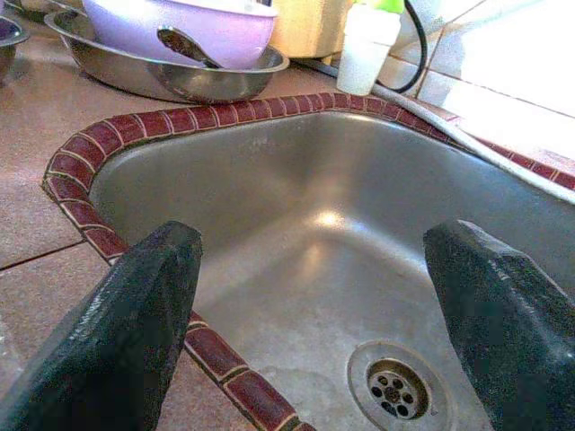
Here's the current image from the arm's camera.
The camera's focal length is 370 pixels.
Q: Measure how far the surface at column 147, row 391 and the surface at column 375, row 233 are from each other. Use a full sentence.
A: Measured point to point, the surface at column 147, row 391 and the surface at column 375, row 233 are 35.8 cm apart.
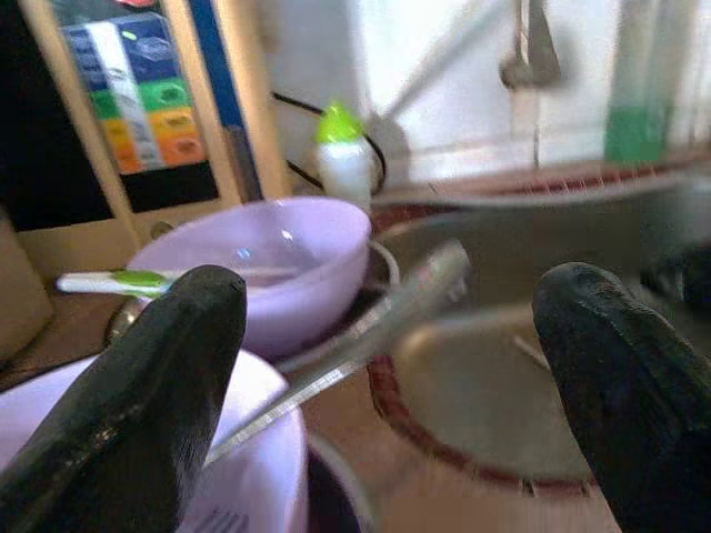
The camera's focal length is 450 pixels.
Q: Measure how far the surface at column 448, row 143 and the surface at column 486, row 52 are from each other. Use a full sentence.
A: Measured point to point, the surface at column 448, row 143 and the surface at column 486, row 52 are 10.1 cm apart.
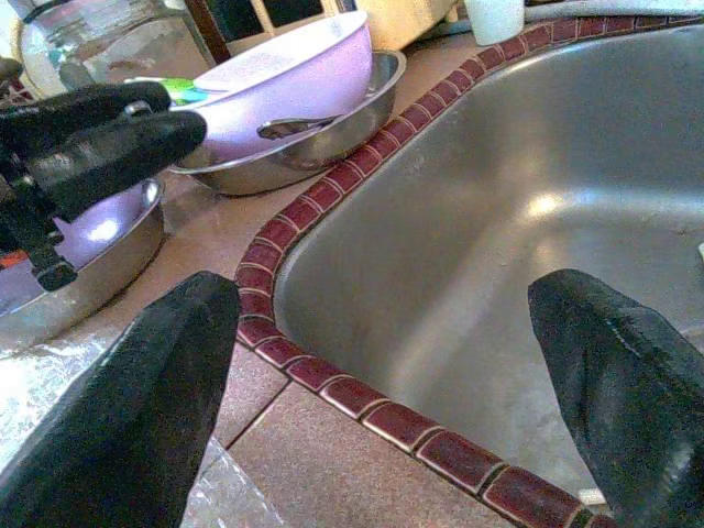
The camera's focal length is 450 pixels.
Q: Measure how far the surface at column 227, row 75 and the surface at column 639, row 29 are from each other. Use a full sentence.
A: Measured point to point, the surface at column 227, row 75 and the surface at column 639, row 29 are 29.2 cm apart.
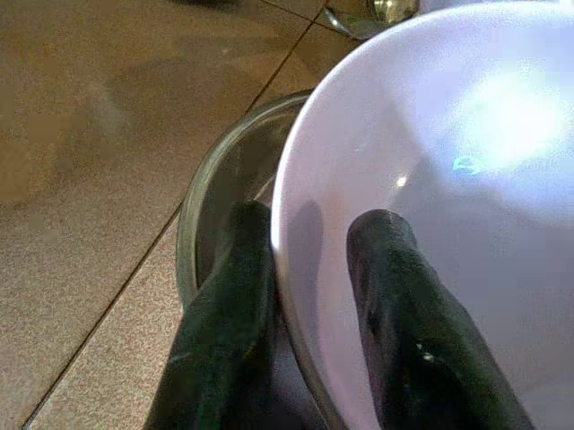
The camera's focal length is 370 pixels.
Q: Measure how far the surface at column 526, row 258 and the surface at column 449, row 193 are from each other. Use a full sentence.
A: Measured point to point, the surface at column 526, row 258 and the surface at column 449, row 193 are 3.6 cm apart.
